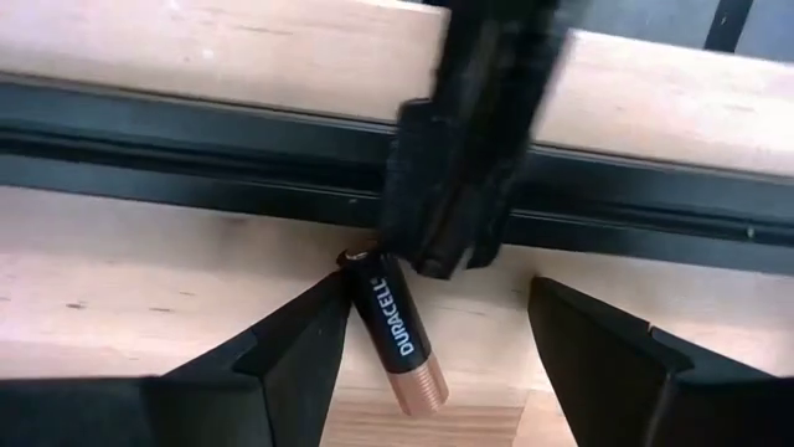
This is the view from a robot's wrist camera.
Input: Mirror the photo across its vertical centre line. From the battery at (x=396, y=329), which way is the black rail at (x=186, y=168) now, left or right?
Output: right
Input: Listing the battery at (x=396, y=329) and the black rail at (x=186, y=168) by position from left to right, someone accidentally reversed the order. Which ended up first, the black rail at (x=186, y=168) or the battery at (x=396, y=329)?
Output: the battery
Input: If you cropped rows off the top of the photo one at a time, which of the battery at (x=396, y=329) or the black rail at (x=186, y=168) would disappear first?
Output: the black rail
